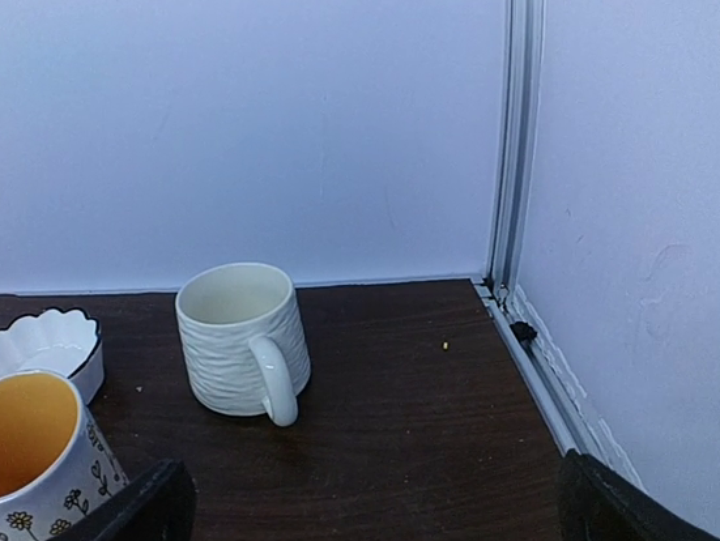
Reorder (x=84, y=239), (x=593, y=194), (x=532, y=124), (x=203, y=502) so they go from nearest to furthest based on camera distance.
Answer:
1. (x=203, y=502)
2. (x=593, y=194)
3. (x=532, y=124)
4. (x=84, y=239)

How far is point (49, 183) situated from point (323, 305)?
1.205 ft

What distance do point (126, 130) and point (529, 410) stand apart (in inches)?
19.01

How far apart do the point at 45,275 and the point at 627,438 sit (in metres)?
0.673

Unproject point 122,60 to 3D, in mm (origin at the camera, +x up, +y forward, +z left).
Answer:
(222, 391, 257)

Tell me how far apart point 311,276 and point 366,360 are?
0.167 metres

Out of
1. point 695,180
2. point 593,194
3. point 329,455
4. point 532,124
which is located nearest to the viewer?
point 695,180

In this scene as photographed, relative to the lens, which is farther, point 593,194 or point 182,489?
point 593,194

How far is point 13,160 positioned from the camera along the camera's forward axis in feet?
1.383

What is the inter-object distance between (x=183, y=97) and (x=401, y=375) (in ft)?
1.155

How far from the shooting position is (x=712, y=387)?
0.202 m

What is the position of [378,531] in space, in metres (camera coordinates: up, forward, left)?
(-0.158, 0.237, -0.010)

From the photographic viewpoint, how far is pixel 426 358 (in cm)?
38.2

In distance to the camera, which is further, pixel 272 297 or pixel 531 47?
pixel 531 47

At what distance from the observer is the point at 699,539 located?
50mm

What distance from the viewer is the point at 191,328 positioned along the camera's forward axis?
11.37 inches

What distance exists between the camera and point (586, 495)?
0.082 metres

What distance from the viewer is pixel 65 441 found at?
0.192 meters

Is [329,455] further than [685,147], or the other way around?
[329,455]

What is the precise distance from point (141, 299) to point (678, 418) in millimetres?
523

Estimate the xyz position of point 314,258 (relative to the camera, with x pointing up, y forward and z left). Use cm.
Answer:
(1.4, 51.1, 5.3)

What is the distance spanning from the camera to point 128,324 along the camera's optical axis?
425 mm

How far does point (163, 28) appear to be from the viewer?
0.382 meters
